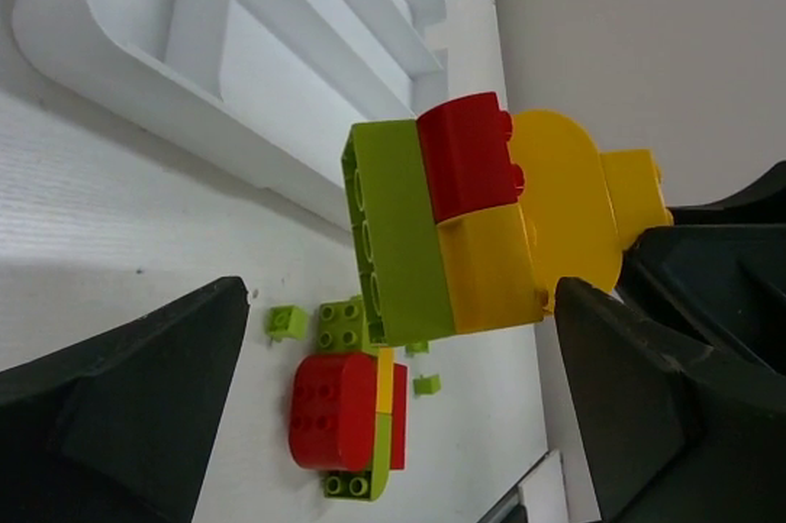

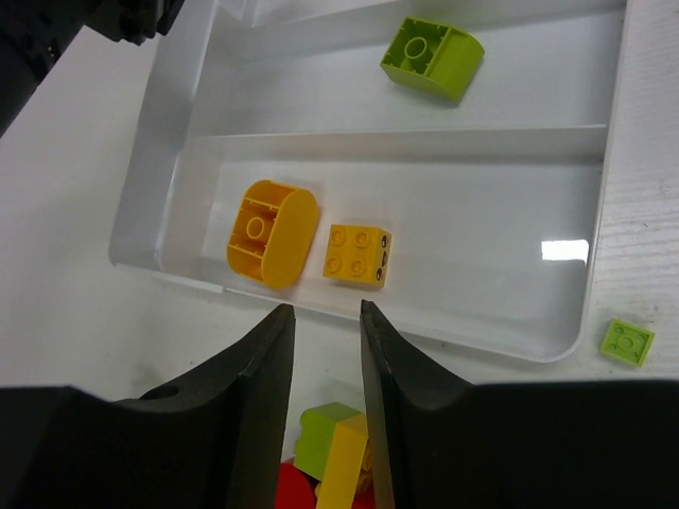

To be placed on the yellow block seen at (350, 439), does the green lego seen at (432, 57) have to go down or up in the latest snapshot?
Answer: down
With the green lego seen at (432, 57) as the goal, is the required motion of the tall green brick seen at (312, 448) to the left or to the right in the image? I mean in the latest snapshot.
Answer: right
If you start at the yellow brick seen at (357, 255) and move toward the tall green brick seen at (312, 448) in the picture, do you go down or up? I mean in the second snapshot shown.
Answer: down
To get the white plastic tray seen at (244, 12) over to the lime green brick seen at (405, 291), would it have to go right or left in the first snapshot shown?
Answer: right
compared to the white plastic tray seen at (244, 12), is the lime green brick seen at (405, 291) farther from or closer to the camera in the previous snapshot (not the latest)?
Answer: closer
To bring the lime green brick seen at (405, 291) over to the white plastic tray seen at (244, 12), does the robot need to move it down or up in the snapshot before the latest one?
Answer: up
